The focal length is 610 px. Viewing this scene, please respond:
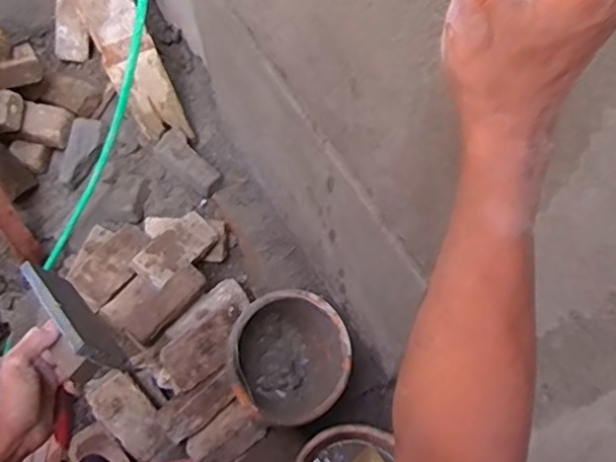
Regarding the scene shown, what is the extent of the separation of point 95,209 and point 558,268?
1.388 meters

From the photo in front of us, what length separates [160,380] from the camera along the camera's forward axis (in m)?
1.435

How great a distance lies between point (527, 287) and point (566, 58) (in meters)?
0.117

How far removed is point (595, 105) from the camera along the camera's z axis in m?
0.443

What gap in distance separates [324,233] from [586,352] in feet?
2.329

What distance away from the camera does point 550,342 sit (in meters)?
0.665

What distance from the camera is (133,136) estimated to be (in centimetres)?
183.5

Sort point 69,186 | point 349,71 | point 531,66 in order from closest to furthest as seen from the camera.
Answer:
point 531,66, point 349,71, point 69,186

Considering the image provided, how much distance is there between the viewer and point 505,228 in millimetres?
291

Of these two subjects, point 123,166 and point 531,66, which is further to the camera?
point 123,166

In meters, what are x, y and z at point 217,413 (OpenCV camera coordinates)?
(-0.197, 0.396, 1.315)

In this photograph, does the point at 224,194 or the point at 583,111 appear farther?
the point at 224,194

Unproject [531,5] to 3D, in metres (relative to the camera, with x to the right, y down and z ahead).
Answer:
(0.088, -0.089, 0.244)

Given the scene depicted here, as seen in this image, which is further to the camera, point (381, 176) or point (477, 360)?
point (381, 176)

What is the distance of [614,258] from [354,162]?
18.14 inches

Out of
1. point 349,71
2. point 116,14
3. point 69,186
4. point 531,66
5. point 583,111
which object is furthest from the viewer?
point 69,186

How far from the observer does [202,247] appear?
1472 millimetres

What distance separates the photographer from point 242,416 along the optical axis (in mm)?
1292

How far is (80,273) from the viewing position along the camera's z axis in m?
1.424

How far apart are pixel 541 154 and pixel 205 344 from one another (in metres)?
1.135

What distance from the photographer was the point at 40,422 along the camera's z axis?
56.3 centimetres

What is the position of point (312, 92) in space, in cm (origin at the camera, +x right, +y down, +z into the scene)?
(0.7, -21.6, 95.3)

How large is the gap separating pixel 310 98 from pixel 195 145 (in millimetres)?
905
